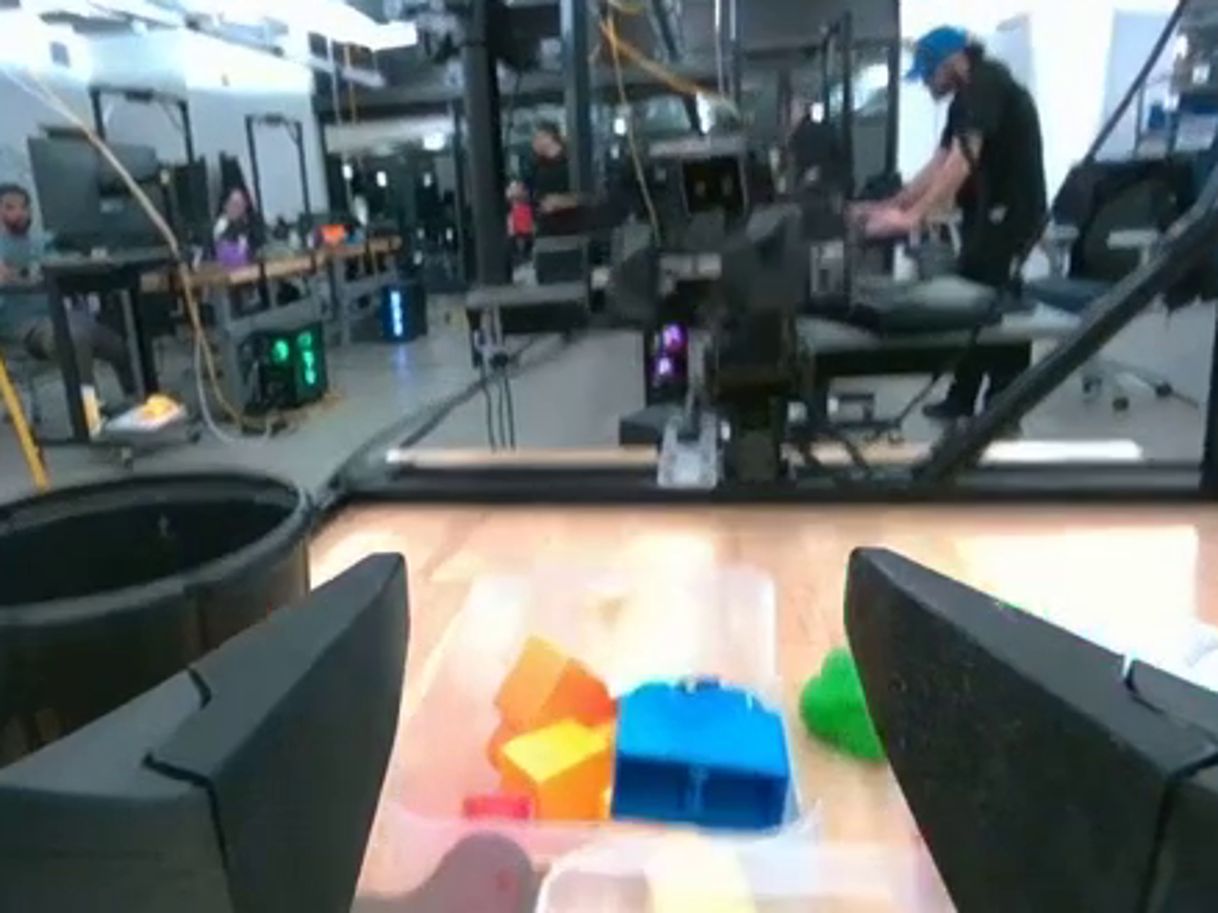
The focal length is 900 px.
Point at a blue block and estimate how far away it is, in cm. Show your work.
Position in the image: (703, 761)
Edge pixels: (618, 747), (789, 760)
Size in pixels = sqrt((789 - 618)^2 + (760 - 747)^2) = 171 px
Actual size ≈ 6.1 cm
Depth = focal length * actual size / size in pixels = 900 * 6.1 / 171 = 32.1 cm
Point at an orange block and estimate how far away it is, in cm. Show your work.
Position in the image: (547, 692)
Edge pixels: (510, 674), (597, 723)
Size in pixels = sqrt((597 - 510)^2 + (723 - 674)^2) = 100 px
Actual size ≈ 4.6 cm
Depth = focal length * actual size / size in pixels = 900 * 4.6 / 100 = 41.4 cm
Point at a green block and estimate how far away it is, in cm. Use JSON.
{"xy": [830, 703], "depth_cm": 42.5}
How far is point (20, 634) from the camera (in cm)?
29.9
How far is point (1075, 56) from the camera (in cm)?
419.7
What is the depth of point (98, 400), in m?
4.006
